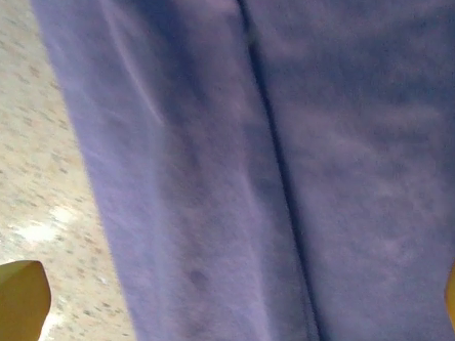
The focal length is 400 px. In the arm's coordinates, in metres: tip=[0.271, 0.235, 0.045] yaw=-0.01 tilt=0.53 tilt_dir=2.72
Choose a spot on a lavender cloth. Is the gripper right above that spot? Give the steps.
Lavender cloth: at (313, 74)
Spot straight below the gripper: (296, 223)
Offset right in the picture ~ 0.004 m
Offset up in the picture ~ 0.045 m
Picture right, in the arm's axes = (cos(yaw), sin(yaw)) = (cos(-0.01), sin(-0.01)) = (1.000, -0.010)
Picture up, in the arm's axes = (-sin(yaw), cos(yaw)) = (0.010, 1.000)
Move = offset right * picture right + offset up * picture up = 0.004 * (1.000, -0.010) + 0.045 * (0.010, 1.000) = (0.004, 0.045) m
Target = tip + move = (0.271, 0.235) + (0.004, 0.045) = (0.275, 0.280) m
Distance to move = sqrt(0.004**2 + 0.045**2) = 0.045 m
Lined up (within 0.02 m)? 0.045 >= 0.02, so no
